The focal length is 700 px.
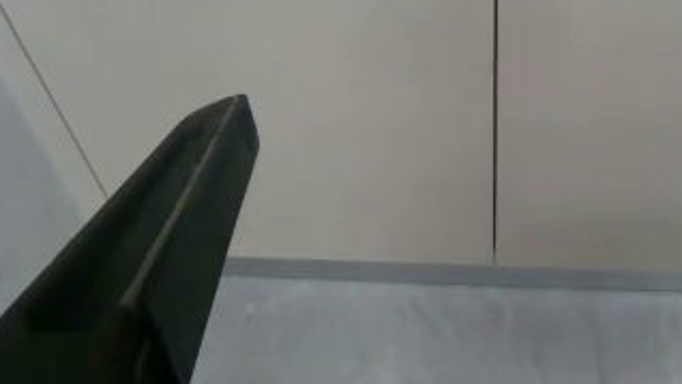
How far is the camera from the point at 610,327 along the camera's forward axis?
76.1 centimetres

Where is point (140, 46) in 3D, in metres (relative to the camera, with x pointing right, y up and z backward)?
(-0.157, 0.117, -0.590)

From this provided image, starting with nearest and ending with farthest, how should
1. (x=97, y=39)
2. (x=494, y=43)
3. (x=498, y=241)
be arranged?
(x=494, y=43), (x=97, y=39), (x=498, y=241)

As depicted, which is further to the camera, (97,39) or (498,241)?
(498,241)

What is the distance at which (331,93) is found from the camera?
0.59 m

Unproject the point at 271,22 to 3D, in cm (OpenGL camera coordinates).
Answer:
(-5.1, 12.9, -54.6)

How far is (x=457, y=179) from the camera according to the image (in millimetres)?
635

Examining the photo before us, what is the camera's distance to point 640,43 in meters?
0.49

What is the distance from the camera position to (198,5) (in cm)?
54.8

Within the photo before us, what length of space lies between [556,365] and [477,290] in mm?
127

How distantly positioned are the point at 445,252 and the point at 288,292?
0.731ft

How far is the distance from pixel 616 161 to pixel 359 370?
1.198 feet

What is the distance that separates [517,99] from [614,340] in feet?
1.14

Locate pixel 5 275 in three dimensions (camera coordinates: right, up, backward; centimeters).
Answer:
(-28.2, -7.0, -66.7)

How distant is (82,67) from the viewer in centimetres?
62.1

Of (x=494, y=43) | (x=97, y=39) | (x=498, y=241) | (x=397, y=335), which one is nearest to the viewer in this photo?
(x=494, y=43)

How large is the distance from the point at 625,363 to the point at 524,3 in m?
0.44

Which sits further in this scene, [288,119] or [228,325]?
[228,325]

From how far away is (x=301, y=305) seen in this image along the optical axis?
0.84m

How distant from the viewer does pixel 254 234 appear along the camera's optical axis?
29.45 inches

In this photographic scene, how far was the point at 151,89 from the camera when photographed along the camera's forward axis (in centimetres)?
62.2

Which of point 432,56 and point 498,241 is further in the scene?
point 498,241

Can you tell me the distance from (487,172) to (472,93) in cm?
9.4
